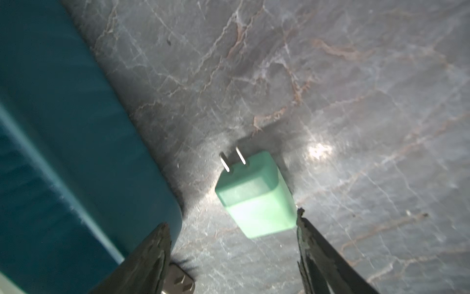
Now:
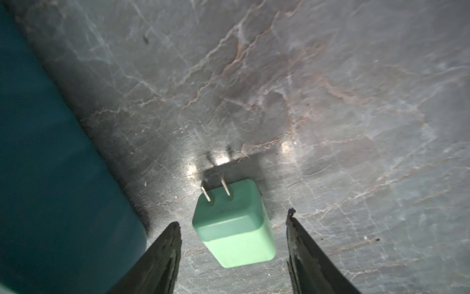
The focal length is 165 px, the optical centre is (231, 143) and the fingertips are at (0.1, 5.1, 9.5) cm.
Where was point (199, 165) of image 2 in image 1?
[219, 143]
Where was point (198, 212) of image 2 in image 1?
[219, 182]
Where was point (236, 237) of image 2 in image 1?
[254, 201]
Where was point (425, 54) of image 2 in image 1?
out of view
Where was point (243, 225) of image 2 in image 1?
[258, 187]
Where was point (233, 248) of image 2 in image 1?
[253, 214]
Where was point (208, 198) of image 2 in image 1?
[228, 169]
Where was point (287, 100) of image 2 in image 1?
[288, 68]
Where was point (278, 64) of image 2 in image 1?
[274, 37]
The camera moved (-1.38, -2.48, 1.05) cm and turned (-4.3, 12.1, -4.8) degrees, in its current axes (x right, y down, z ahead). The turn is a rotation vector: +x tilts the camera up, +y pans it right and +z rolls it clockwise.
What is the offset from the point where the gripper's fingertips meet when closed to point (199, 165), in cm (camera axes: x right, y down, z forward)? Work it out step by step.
In image 1: (219, 143)
Lens distortion: small
Corrected for the turn = (219, 143) rotated by (4.3, -12.1, 4.8) degrees = (183, 128)
Parallax in y = 128 - 165 = -37 px
Pixels from centre = 128 - 143 = -15 px
Depth = (focal length · move down - pixels from centre · move ahead) / parallax = (165 · (-2.48) - (-15) · 1.05) / (-37) = (-409.2 - (-15.75)) / (-37) = -393.45 / (-37) = 10.6 cm
Right of the camera = (x - centre x) · depth / focal length = (199 - 231) · 10.6 / 165 = -2.1 cm
Down from the camera = (y - centre y) · depth / focal length = (165 - 143) · 10.6 / 165 = 1.4 cm
From the fingertips = (right, down, depth) - fingertips = (-2.1, 1.4, 10.6) - (0.1, 5.1, 9.5) = (-2.2, -3.7, 1.1) cm
Between the fingers? no
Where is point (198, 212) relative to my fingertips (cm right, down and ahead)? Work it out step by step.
In image 1: (219, 182)
Lens distortion: small
Corrected for the turn = (219, 182) rotated by (4.3, -12.1, 4.8) degrees = (181, 168)
Parallax in y = 168 - 212 = -44 px
Pixels from centre = 168 - 143 = 25 px
Depth = (focal length · move down - pixels from centre · move ahead) / parallax = (165 · (-2.48) - 25 · 1.05) / (-44) = (-409.2 - 26.25) / (-44) = -435.45 / (-44) = 9.9 cm
Right of the camera ≈ -2.0 cm
Down from the camera ≈ 3.9 cm
From the fingertips = (right, down, depth) - fingertips = (-2.0, 3.9, 9.9) - (0.1, 5.1, 9.5) = (-2.1, -1.2, 0.4) cm
Between the fingers? maybe
